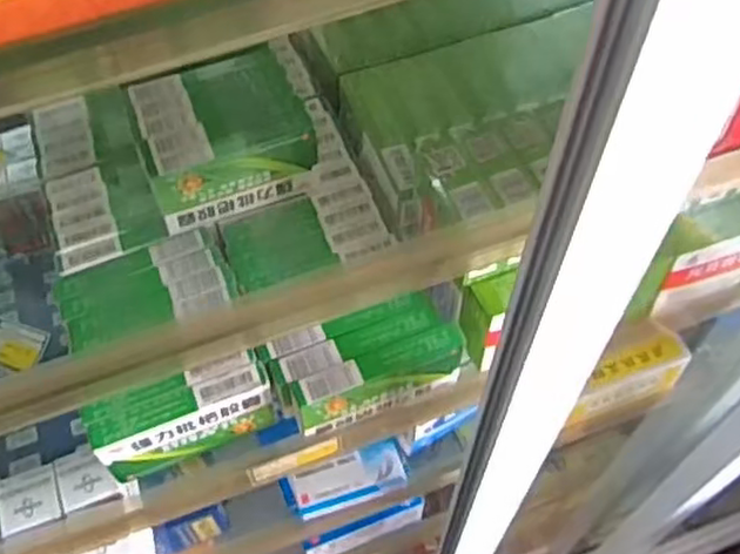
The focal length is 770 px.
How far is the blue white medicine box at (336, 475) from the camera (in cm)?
73.6
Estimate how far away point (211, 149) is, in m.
0.56
